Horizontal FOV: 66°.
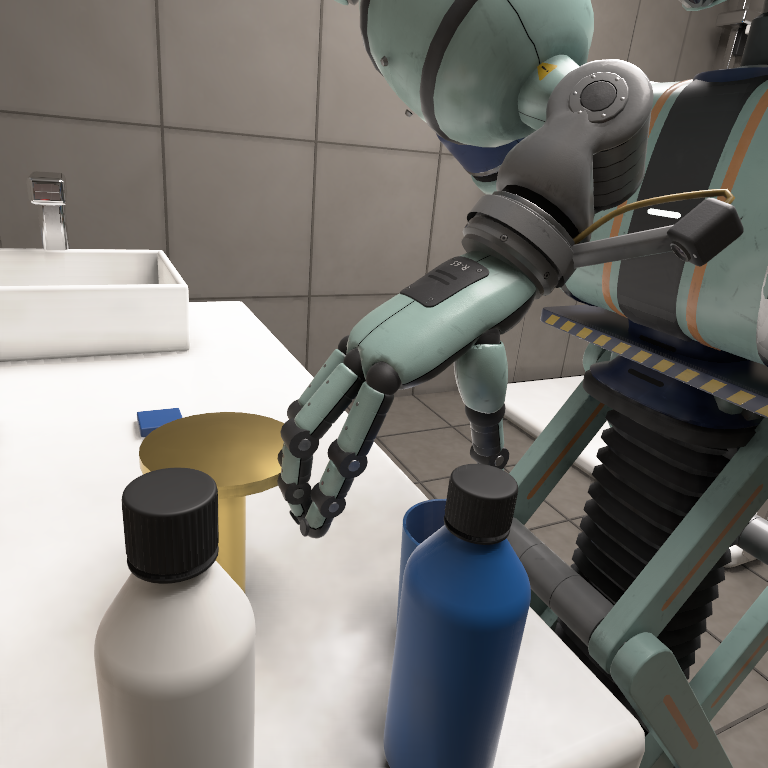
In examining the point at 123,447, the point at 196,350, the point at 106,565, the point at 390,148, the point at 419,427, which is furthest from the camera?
the point at 419,427

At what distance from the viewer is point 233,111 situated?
89.29 inches

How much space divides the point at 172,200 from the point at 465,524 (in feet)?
7.669

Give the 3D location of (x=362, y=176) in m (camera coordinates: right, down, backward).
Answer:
(-0.094, -0.907, -2.585)

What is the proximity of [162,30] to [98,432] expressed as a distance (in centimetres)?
200.3

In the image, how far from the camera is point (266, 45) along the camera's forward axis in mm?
2234

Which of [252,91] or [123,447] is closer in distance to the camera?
[123,447]

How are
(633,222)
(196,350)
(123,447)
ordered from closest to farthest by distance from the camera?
(633,222), (123,447), (196,350)

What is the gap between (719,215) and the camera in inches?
10.25

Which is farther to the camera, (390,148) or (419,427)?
(419,427)

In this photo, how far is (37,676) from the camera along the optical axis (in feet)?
1.125

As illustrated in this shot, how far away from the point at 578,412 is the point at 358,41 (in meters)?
2.246

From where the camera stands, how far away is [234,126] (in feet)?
7.509

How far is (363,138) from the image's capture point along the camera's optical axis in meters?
2.525

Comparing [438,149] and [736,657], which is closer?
[736,657]

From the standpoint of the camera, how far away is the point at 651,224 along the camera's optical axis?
0.494 metres

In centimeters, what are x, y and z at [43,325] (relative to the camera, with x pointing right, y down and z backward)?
(-44.6, -7.7, -77.4)

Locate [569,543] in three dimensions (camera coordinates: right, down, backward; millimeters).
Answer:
(635, 546, -2024)

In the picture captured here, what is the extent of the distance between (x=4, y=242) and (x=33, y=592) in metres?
2.128

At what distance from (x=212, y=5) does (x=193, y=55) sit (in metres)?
0.182

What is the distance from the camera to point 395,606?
421mm

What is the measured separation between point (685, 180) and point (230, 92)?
7.116ft

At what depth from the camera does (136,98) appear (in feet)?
6.941
